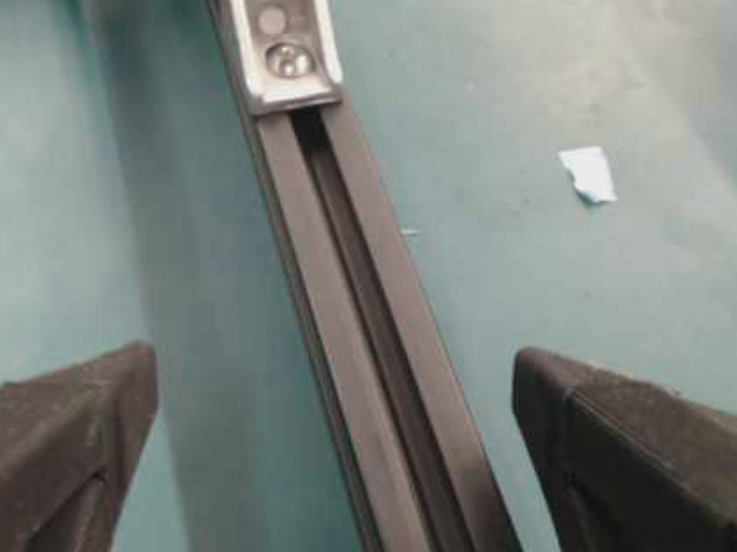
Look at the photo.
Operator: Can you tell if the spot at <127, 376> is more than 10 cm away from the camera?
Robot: yep
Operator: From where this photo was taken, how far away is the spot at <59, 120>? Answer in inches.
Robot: 10.5 in
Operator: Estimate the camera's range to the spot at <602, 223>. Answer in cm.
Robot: 25.3 cm
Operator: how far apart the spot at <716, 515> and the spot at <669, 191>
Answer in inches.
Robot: 6.8 in
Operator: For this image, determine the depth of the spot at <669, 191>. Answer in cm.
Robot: 26.0 cm
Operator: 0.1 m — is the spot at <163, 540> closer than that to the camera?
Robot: nope
